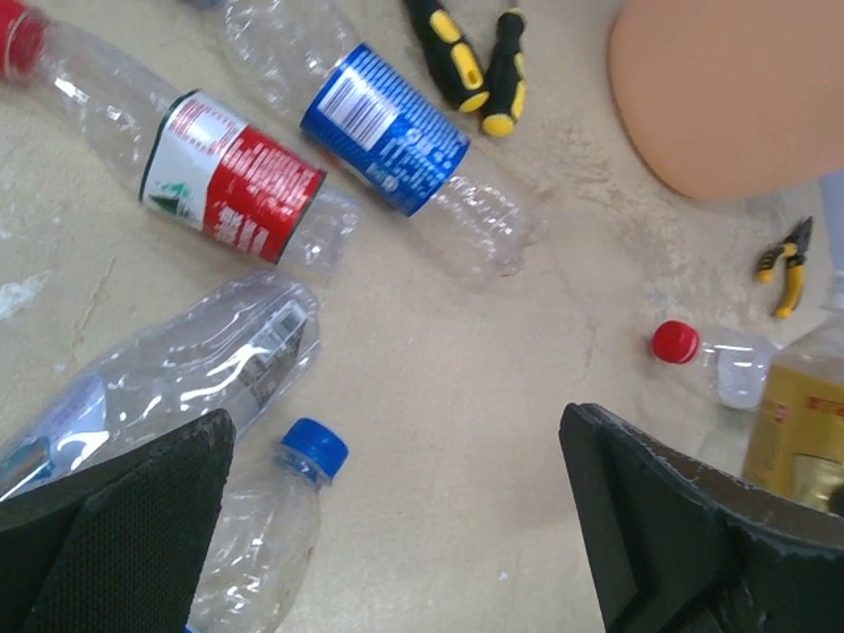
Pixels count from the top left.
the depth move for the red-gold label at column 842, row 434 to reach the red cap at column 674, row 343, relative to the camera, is farther
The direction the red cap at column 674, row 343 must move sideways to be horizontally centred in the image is left.
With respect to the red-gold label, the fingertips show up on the left side of the frame.
